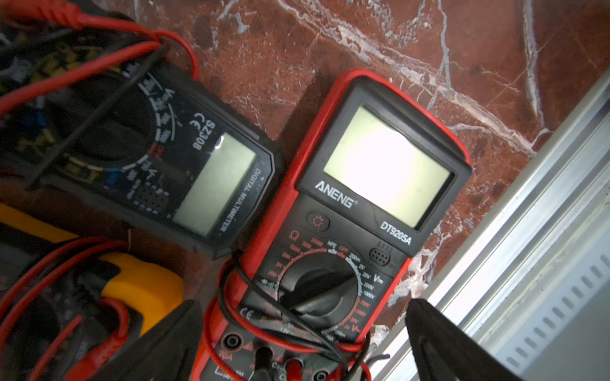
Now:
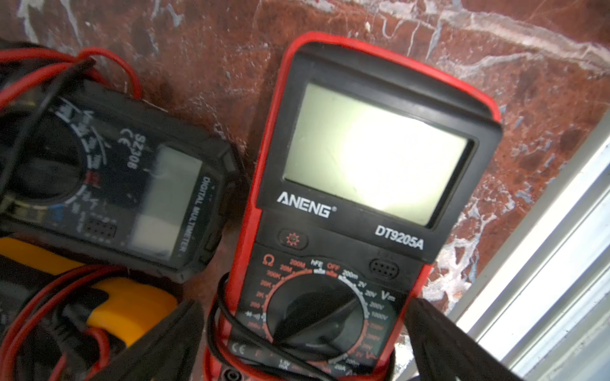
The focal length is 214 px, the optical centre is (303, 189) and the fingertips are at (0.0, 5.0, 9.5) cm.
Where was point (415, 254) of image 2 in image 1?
[404, 248]
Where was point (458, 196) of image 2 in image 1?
[439, 210]
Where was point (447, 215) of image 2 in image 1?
[429, 223]
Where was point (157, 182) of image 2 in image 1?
[215, 165]
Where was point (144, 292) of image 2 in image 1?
[154, 270]
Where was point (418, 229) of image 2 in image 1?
[408, 229]
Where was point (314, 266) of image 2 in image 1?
[329, 246]
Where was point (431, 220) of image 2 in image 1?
[418, 224]
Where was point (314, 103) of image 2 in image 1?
[359, 121]
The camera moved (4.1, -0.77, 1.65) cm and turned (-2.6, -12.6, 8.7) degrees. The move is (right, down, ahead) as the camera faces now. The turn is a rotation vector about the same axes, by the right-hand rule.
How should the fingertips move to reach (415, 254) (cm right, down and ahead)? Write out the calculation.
In image 1: (404, 248)
Lens distortion: small
Without the rotation = (404, 248) rotated by (2.6, 12.6, -8.7) degrees = (476, 224)
Shift in x = 476 - 415 = 61 px
Pixels from centre = 476 - 303 = 173 px
Depth = (focal length * move right - pixels from centre * move ahead) / shift = (214 * 4.1 - 173 * 1.65) / 61 = (877.4 - 285.45) / 61 = 591.95 / 61 = 9.7 cm
Right of the camera = (x - centre x) * depth / focal length = (415 - 303) * 9.7 / 214 = 5.1 cm
Down from the camera = (y - centre y) * depth / focal length = (254 - 189) * 9.7 / 214 = 2.9 cm
From the fingertips = (right, down, depth) - fingertips = (5.1, 2.9, 9.7) - (0.0, 5.0, 9.5) = (5.1, -2.1, 0.2) cm
If I closed now, would that point be between the fingertips? no
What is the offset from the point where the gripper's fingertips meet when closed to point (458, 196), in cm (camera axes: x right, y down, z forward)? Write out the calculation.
In image 1: (439, 210)
Lens distortion: small
Without the rotation = (439, 210) rotated by (2.6, 12.6, -8.7) degrees = (518, 175)
Shift in x = 518 - 458 = 60 px
Pixels from centre = 518 - 303 = 215 px
Depth = (focal length * move right - pixels from centre * move ahead) / shift = (214 * 4.1 - 215 * 1.65) / 60 = (877.4 - 354.75) / 60 = 522.65 / 60 = 8.7 cm
Right of the camera = (x - centre x) * depth / focal length = (458 - 303) * 8.7 / 214 = 6.3 cm
Down from the camera = (y - centre y) * depth / focal length = (196 - 189) * 8.7 / 214 = 0.3 cm
From the fingertips = (right, down, depth) - fingertips = (6.3, 0.3, 8.7) - (0.0, 5.0, 9.5) = (6.3, -4.7, -0.8) cm
If I closed now, would that point be between the fingertips? no
